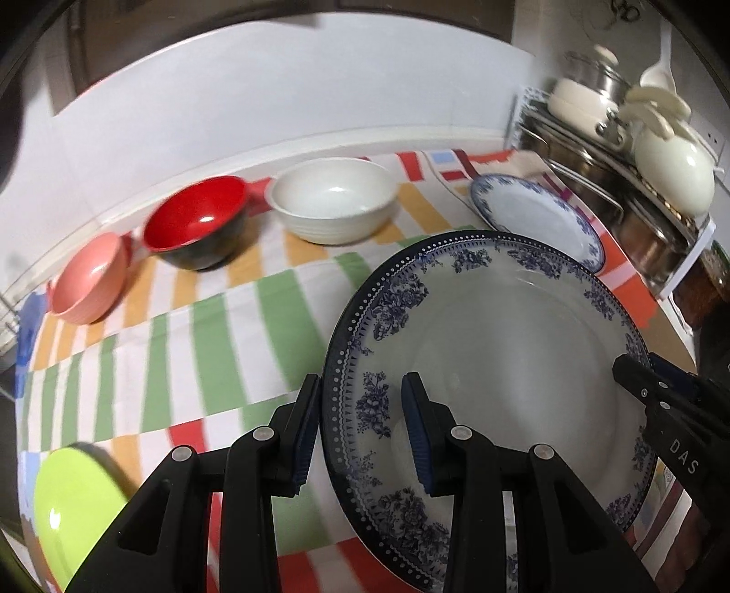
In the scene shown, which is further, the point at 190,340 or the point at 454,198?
the point at 454,198

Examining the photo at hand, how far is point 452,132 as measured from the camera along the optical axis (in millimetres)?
368

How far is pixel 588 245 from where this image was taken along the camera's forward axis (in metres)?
0.273

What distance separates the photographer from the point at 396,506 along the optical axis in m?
0.088

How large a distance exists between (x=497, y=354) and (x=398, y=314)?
67 millimetres

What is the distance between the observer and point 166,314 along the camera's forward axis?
0.213 m

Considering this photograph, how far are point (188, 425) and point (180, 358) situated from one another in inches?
2.25

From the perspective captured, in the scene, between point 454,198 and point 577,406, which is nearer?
point 577,406

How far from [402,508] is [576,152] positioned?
0.471 meters

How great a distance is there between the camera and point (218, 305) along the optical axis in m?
0.219

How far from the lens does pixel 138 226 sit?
275 millimetres

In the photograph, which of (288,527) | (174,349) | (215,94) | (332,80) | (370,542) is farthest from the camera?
(332,80)

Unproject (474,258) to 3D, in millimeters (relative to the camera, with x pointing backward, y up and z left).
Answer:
(-163, 32, -71)

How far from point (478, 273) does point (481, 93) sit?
1.247ft

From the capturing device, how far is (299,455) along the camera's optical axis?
2.89 inches

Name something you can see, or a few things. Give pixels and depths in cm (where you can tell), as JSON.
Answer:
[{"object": "large blue-and-white floral plate", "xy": [493, 347], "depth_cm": 15.1}, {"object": "white bowl", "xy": [333, 201], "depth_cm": 28.2}, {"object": "red-and-black bowl", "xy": [199, 224], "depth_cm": 25.3}, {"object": "lime green dish", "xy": [73, 507]}, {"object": "pink bowl", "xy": [89, 285]}]

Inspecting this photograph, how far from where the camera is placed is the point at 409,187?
0.328 metres

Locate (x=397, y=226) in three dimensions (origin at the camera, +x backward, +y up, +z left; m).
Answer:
(-0.279, 0.086, -0.037)
